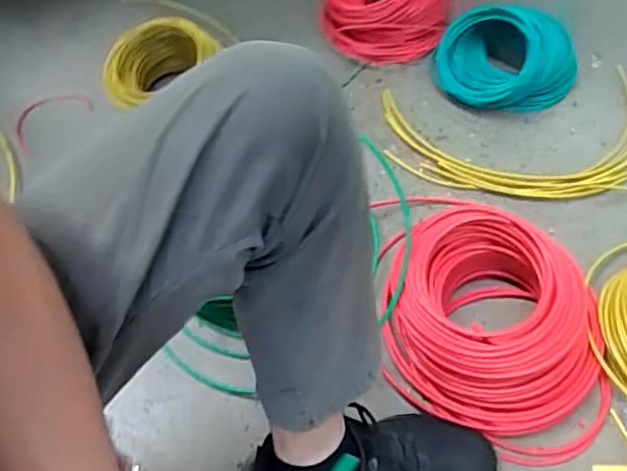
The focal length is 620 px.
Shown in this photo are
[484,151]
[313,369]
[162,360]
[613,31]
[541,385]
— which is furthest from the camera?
[613,31]

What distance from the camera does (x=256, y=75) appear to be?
36.7 centimetres

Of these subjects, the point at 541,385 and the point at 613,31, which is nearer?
the point at 541,385

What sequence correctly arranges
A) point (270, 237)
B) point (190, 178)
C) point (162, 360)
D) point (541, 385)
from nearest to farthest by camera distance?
1. point (190, 178)
2. point (270, 237)
3. point (541, 385)
4. point (162, 360)

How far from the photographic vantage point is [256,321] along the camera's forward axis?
48.7 cm

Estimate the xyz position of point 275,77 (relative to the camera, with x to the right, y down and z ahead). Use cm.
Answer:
(-2.3, -9.6, 36.9)

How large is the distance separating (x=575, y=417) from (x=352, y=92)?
0.592 metres

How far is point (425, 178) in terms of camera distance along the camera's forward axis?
93.8 centimetres

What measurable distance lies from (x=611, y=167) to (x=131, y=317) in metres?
0.800

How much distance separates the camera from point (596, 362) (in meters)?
0.758

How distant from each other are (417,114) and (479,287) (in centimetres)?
35.7

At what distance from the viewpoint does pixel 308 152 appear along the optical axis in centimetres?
38.6

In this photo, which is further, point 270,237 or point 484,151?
point 484,151

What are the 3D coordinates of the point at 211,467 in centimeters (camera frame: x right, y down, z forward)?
(-11.5, 26.2, 73.2)

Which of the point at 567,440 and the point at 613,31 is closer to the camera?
the point at 567,440

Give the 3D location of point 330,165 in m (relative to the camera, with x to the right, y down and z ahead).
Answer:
(0.011, -0.047, 0.405)

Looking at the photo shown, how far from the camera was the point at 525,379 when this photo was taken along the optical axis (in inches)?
27.82

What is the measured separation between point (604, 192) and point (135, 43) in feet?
2.500

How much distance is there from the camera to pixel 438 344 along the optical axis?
71.9cm

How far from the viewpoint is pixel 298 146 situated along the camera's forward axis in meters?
0.382

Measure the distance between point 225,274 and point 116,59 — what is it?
680 mm

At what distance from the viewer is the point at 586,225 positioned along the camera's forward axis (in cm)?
90.0

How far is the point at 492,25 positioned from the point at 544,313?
0.567 metres
